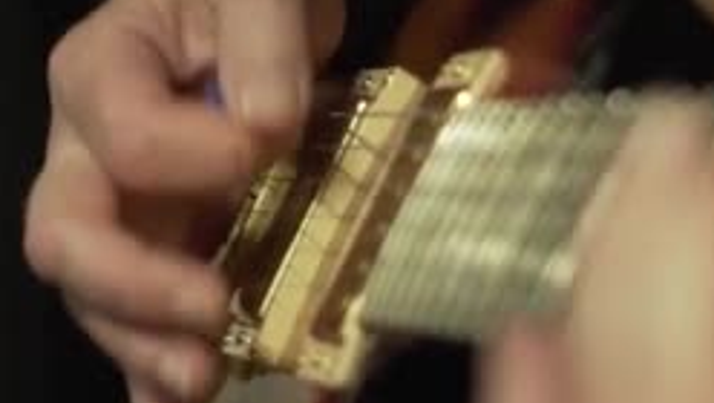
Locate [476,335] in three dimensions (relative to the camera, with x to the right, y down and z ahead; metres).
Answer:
(0.03, 0.03, 0.43)

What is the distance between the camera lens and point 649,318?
301mm

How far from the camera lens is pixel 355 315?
51 centimetres

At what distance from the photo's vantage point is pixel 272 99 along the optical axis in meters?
0.51

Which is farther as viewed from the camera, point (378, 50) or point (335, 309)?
point (378, 50)

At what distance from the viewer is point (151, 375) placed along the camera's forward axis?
54 centimetres

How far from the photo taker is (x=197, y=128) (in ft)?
1.67

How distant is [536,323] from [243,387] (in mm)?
191

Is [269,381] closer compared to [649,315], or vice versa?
[649,315]

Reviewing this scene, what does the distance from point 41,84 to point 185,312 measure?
0.33 metres

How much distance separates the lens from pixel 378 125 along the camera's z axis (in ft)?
1.76

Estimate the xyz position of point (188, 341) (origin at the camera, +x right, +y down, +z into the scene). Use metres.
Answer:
(-0.05, 0.04, 0.53)

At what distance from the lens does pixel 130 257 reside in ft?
1.67

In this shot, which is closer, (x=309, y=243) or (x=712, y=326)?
(x=712, y=326)

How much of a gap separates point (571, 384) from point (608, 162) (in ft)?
0.30

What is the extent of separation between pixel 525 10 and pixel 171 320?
0.17 m

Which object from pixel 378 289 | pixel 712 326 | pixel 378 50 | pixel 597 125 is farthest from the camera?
pixel 378 50

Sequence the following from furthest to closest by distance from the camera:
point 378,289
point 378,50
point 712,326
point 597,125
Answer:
point 378,50 > point 378,289 > point 597,125 > point 712,326

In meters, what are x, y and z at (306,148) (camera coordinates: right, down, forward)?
(-0.02, -0.02, 0.55)

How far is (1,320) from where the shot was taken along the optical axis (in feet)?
2.84

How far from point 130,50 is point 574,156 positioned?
0.59 feet

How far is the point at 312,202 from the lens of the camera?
534 millimetres

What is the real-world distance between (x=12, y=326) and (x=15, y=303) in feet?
0.04
